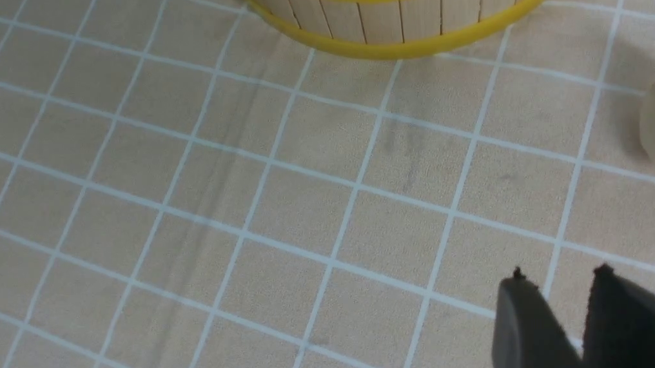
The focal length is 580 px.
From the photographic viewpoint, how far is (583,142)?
27.8 centimetres

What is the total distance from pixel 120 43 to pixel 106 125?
0.053 meters

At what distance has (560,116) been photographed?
0.283 meters

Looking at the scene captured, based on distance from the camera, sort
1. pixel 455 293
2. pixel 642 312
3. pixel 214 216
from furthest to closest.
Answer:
pixel 214 216, pixel 455 293, pixel 642 312

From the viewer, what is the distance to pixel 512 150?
0.284 meters

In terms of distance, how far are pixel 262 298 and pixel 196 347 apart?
0.040 meters

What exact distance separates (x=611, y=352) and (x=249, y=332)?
0.694 feet

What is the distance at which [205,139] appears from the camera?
32.0 centimetres

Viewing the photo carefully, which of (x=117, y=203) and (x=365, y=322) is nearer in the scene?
(x=365, y=322)

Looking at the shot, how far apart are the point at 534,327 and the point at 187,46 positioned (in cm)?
29.0

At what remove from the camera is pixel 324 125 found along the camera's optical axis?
30.8 centimetres

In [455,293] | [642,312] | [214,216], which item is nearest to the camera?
[642,312]

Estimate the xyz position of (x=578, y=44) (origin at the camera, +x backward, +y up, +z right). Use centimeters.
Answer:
(-29.1, 7.0, 12.5)

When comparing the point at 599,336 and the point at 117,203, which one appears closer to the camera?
the point at 599,336

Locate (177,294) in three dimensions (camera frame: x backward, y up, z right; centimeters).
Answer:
(-29.9, -5.6, -7.6)

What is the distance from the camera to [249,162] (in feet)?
1.019

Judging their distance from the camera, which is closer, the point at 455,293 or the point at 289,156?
the point at 455,293

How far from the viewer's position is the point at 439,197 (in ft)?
0.933

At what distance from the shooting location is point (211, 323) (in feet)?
0.954

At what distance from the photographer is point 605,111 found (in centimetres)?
28.0

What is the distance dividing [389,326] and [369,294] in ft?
0.057

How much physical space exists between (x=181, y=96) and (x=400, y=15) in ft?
0.439

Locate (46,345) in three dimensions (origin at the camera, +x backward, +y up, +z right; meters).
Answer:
(-0.306, -0.084, -0.146)
